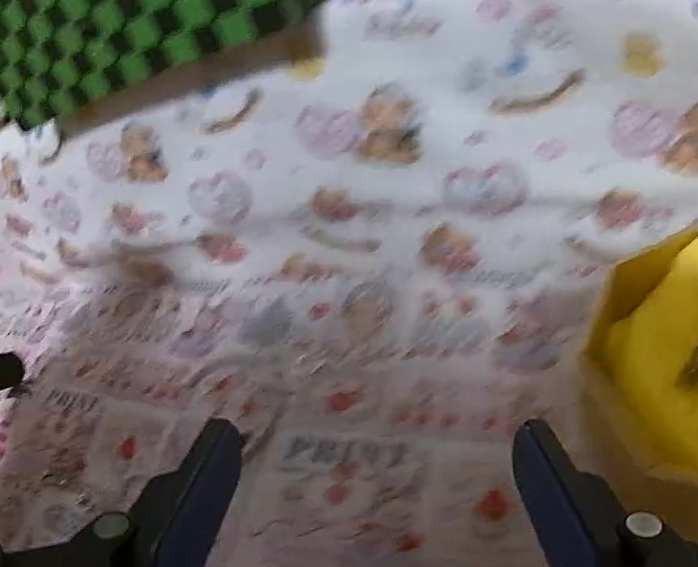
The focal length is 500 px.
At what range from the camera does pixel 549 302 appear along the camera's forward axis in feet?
0.704

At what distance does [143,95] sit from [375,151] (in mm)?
117

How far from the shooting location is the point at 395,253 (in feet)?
0.830

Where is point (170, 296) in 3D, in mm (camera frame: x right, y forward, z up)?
(-114, 303, -8)

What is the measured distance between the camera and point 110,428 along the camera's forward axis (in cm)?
23.3

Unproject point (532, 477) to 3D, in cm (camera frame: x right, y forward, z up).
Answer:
(3.9, 9.4, -4.1)

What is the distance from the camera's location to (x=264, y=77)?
0.194 m

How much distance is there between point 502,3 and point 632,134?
0.074 metres

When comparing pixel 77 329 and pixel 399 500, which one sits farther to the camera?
pixel 77 329

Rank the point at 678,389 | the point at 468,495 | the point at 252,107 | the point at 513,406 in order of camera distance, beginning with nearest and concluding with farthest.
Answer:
the point at 678,389, the point at 468,495, the point at 513,406, the point at 252,107

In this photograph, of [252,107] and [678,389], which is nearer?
[678,389]

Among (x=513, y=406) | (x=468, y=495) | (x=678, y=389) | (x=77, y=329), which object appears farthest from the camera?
(x=77, y=329)

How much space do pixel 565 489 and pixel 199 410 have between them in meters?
0.189

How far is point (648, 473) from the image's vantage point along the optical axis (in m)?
0.110

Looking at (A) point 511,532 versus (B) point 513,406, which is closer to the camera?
(A) point 511,532

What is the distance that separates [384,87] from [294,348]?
0.130 meters

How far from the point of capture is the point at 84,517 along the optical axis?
0.196m

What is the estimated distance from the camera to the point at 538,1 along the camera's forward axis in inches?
5.72

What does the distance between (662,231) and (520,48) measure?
0.354ft

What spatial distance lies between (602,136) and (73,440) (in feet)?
0.980

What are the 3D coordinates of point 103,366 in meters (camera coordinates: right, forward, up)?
(-0.150, 0.272, -0.049)

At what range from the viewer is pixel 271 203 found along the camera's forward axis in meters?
0.243

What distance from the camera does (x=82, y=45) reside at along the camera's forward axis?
0.175 metres
